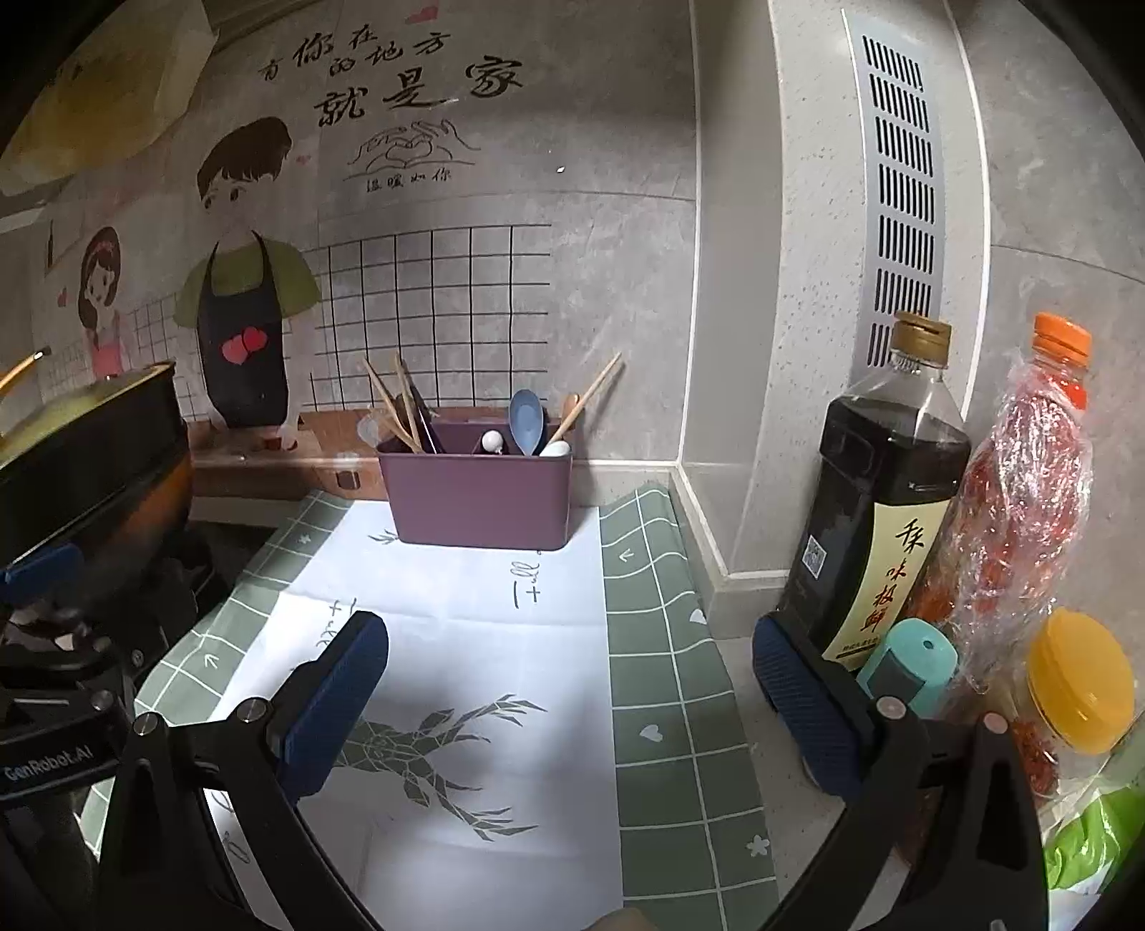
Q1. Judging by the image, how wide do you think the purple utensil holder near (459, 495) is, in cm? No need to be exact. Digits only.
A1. 18

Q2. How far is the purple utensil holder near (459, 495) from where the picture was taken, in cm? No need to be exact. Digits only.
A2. 40

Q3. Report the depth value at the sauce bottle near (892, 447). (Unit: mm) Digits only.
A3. 164

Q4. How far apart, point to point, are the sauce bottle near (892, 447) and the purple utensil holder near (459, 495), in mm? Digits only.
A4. 347

